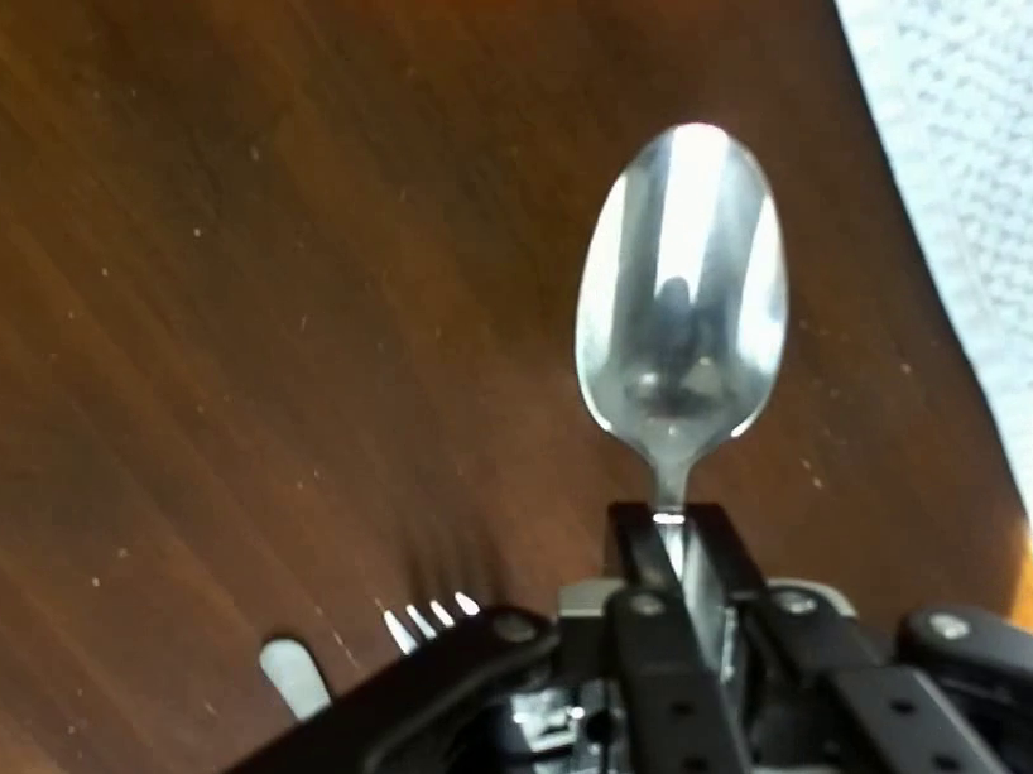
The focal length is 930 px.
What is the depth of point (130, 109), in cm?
19.8
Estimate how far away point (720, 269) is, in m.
0.15
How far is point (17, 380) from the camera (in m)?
0.22
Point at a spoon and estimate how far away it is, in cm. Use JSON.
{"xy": [681, 289], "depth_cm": 15.0}
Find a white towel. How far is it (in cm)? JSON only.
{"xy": [1026, 190], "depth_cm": 19.2}
